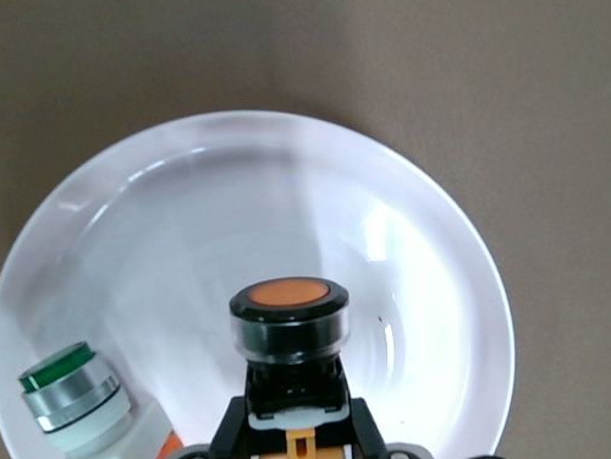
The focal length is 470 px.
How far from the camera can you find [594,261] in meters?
0.179

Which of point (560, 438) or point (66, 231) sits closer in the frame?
point (66, 231)

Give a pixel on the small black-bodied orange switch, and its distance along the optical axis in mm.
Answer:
(291, 347), 123 mm

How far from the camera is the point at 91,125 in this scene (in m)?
0.170

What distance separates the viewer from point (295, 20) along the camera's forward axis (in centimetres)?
16.5

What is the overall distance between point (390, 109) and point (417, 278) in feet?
0.204

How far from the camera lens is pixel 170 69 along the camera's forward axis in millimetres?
167

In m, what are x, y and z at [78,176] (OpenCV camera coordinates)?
(-0.070, -0.016, 0.151)

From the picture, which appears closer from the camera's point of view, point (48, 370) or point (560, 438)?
point (48, 370)

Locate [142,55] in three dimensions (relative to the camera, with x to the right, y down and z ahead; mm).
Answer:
(-56, -59, 167)

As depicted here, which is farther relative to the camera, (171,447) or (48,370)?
(171,447)

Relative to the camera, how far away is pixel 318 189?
168 millimetres

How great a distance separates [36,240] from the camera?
0.518 ft

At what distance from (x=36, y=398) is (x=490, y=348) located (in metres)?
0.155

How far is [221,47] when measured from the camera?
166mm

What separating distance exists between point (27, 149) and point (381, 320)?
0.141m

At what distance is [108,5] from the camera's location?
0.539 ft

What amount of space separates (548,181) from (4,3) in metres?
0.199
